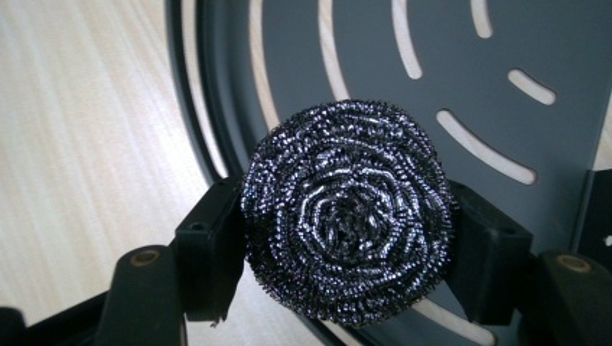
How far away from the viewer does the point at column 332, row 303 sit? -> around 6.8 cm
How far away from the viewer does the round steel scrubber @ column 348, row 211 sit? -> around 6.5 cm
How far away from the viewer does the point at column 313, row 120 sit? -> around 6.8 cm
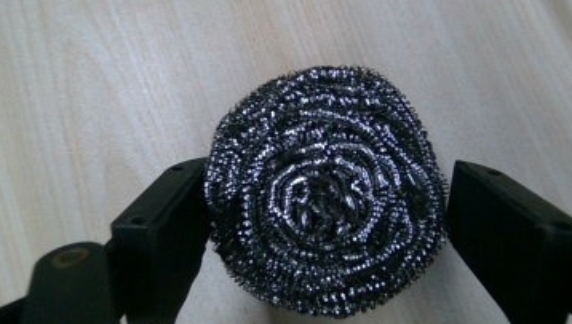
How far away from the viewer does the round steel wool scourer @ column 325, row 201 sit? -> around 7.4 cm
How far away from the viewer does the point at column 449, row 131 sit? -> around 11.0 cm
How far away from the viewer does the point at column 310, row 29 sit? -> around 11.4 cm
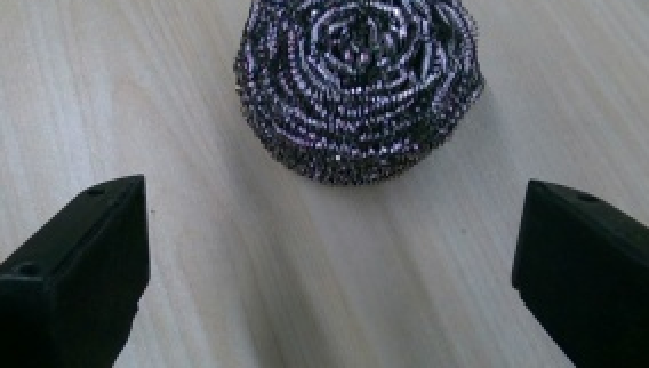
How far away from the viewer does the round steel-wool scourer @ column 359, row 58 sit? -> around 10.9 cm
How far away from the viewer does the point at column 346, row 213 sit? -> around 14.5 cm
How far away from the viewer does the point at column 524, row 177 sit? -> around 14.9 cm
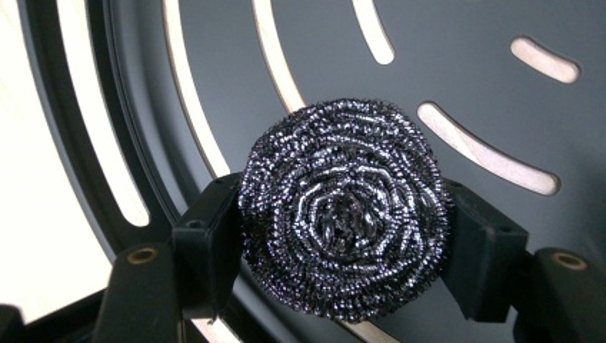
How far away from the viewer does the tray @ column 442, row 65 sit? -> around 12.0 cm
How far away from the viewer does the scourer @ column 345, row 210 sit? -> around 6.6 cm
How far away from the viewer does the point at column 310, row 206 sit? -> around 6.7 cm
